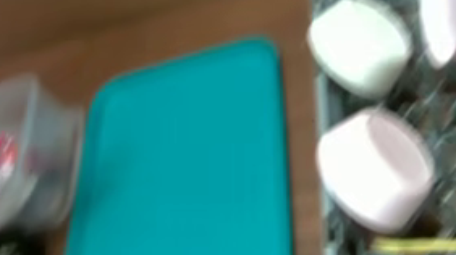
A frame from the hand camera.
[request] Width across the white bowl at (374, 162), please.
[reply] That'd be about 10.3 cm.
